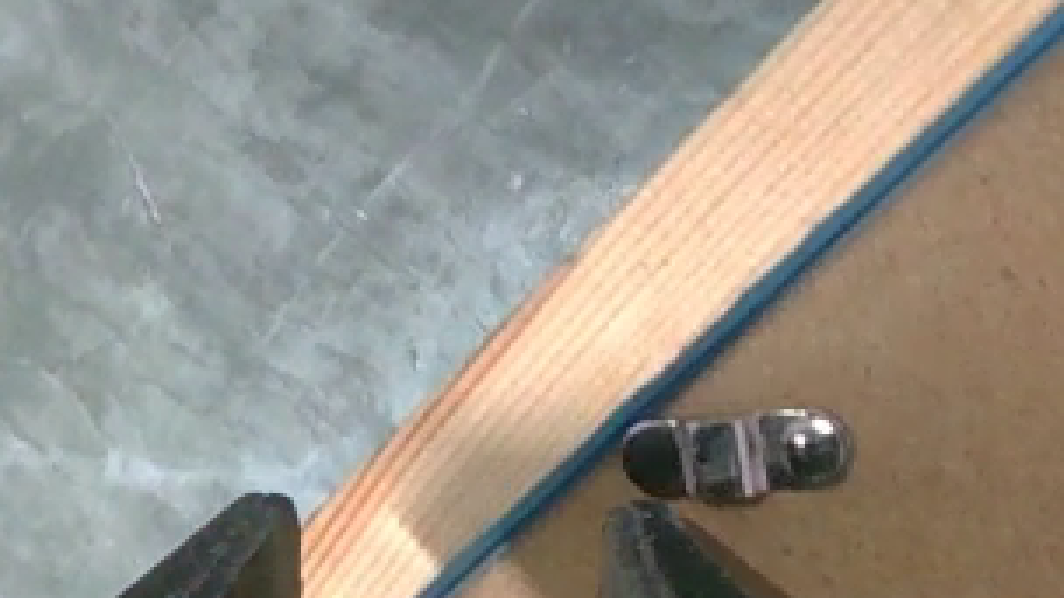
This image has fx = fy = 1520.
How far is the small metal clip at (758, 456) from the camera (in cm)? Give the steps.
Physical size ≈ 2.3 cm
Opposite edges: (625, 469), (852, 448)
Size in the image = √((852 − 625)² + (469 − 448)²) = 228 px
Distance = focal length × physical size ÷ size in the image = 1520 × 2.3 ÷ 228 = 15.3 cm
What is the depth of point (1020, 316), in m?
0.131
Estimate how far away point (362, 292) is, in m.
0.186
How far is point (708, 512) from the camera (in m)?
0.150
